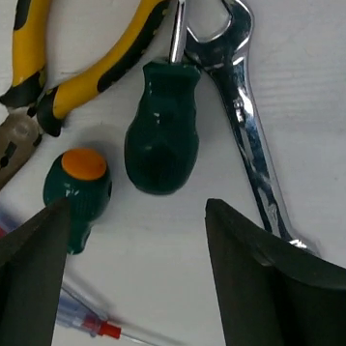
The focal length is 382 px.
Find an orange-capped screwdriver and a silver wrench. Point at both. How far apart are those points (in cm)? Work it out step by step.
Orange-capped screwdriver: at (76, 190), depth ~ 17.9 cm
Silver wrench: at (247, 107), depth ~ 17.7 cm
Difference across the image ~ 8.9 cm
Depth difference = 17.9 - 17.7 = 0.2 cm
Total distance = sqrt(difference across the image**2 + depth difference**2) = sqrt(8.9**2 + 0.2**2) = 8.9 cm
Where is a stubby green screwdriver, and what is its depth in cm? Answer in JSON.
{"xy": [160, 132], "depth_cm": 16.2}
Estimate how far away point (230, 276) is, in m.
0.107
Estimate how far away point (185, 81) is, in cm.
15.8
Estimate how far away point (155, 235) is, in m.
0.222
